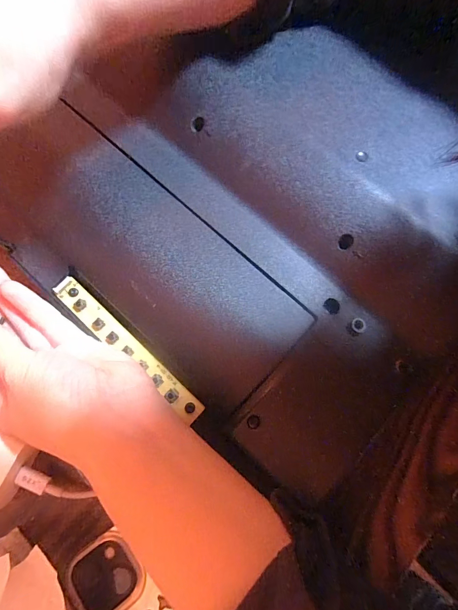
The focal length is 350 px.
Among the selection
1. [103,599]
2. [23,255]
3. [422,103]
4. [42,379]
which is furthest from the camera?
[23,255]

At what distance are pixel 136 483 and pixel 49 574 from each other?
0.065 meters

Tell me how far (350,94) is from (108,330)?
0.209 meters

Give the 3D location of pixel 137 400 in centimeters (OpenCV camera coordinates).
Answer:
(-4.4, 4.6, 16.8)

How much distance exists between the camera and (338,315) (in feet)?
0.638

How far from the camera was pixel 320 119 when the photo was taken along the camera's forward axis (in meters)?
0.206

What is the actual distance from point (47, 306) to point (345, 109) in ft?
0.695

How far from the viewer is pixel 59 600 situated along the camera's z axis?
0.513ft

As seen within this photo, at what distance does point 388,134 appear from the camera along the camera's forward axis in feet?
0.668

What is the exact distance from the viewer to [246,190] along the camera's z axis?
21.0 cm

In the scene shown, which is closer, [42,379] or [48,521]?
[42,379]

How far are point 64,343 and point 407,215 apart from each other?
21.2 centimetres

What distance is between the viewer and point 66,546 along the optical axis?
0.192 m

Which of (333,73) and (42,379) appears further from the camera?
(333,73)

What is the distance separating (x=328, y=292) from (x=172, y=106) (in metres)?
0.153

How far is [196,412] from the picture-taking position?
8.14 inches

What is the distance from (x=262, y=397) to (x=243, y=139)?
0.494 feet

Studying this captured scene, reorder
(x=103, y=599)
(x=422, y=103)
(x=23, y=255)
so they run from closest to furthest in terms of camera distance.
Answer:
(x=103, y=599), (x=422, y=103), (x=23, y=255)

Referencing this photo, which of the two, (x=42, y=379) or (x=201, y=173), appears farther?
(x=201, y=173)

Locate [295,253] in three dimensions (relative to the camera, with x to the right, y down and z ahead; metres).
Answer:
(0.039, -0.030, 0.204)

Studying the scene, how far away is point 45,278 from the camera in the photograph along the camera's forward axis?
22.9cm

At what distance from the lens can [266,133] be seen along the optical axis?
20.5 centimetres

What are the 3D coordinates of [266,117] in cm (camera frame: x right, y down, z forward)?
(2.2, -11.2, 20.7)
